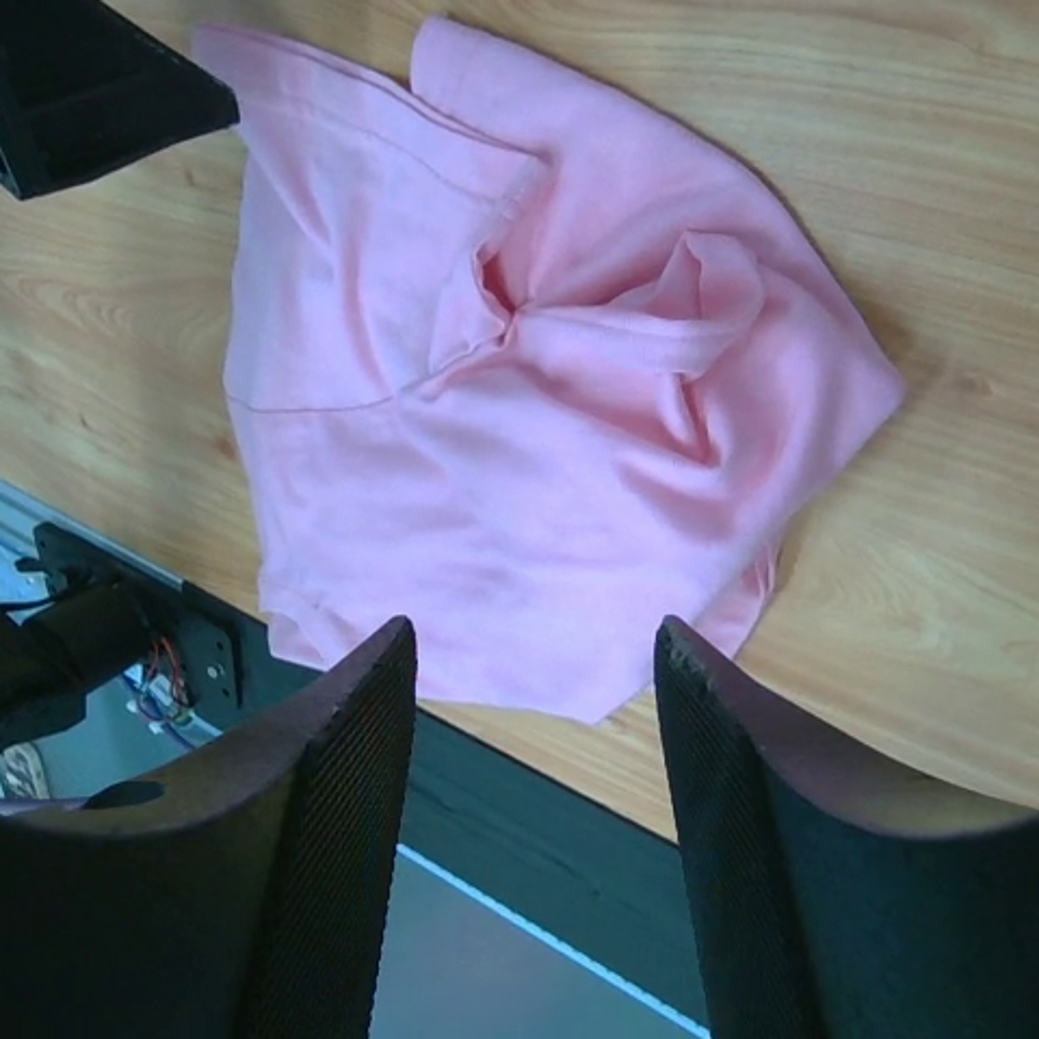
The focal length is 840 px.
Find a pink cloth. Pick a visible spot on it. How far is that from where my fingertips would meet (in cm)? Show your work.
Where the fingertips would meet: at (536, 630), depth ≈ 14.9 cm
Pink cloth: at (548, 369), depth ≈ 29.2 cm
Forward = object depth - fingertip depth = 29.2 - 14.9 = 14.3 cm
Right of the fingertips ≈ 0.3 cm
Down from the fingertips ≈ -7.1 cm
Total distance = √(forward² + right² + down²) = √(14.3² + 0.3² + (-7.1)²) = 16.0 cm
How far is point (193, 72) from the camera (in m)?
0.285
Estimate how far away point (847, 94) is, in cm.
24.4
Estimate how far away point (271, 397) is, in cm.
40.5
